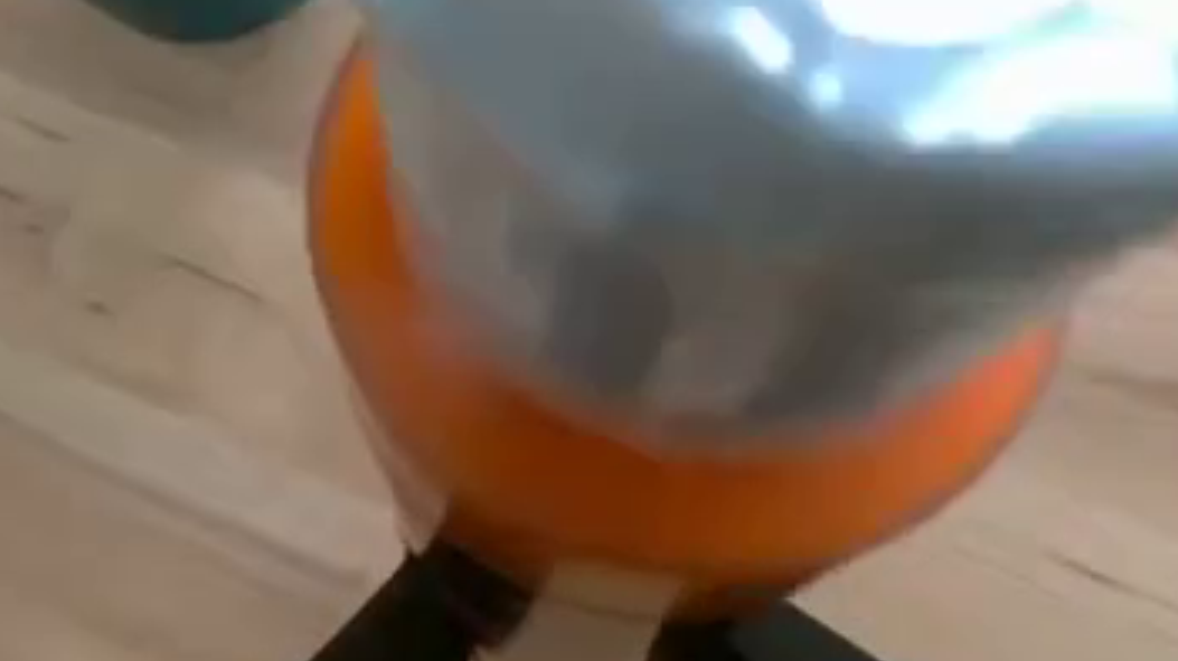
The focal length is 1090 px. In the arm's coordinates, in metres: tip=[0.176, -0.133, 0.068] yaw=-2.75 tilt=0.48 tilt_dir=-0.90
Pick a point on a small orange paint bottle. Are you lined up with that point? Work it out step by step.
Small orange paint bottle: pixel (682, 427)
Going straight down, the gripper lands at: (575, 580)
Error right in the image ≈ 0.008 m
Error up in the image ≈ 0.011 m
Image right, in the arm's axes = (cos(yaw), sin(yaw)) = (cos(-2.75), sin(-2.75)) = (-0.924, -0.382)
Image up, in the arm's axes = (-sin(yaw), cos(yaw)) = (0.382, -0.924)
Move = error right × image right + error up × image up = 0.008 × (-0.924, -0.382) + 0.011 × (0.382, -0.924) = (-0.003, -0.013) m
Goal = tip + move = (0.176, -0.133) + (-0.003, -0.013) = (0.173, -0.146) m
Distance to move = √((-0.003)² + (-0.013)²) = 0.013 m
Lined up (within 0.02 m)? 0.013 < 0.02, so yes
